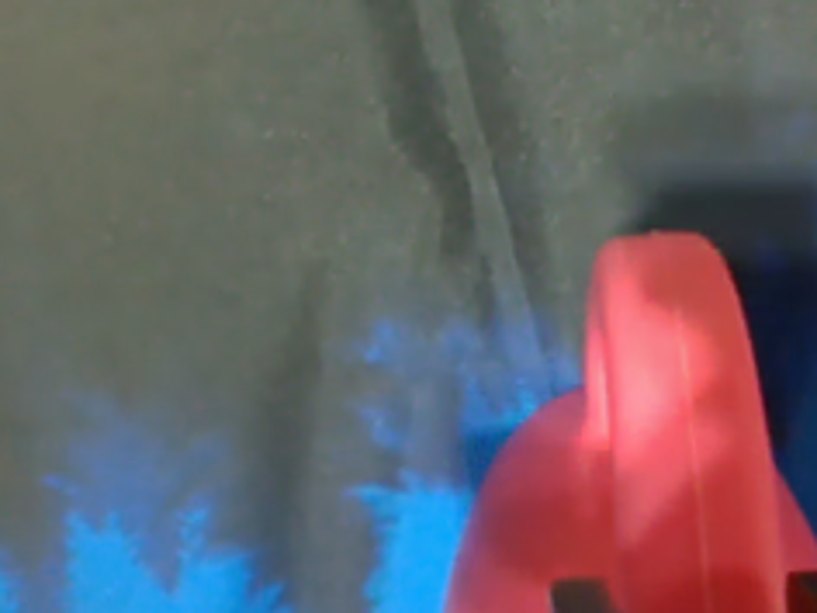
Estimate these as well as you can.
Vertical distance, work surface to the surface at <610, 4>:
0 in
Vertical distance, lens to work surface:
16 in
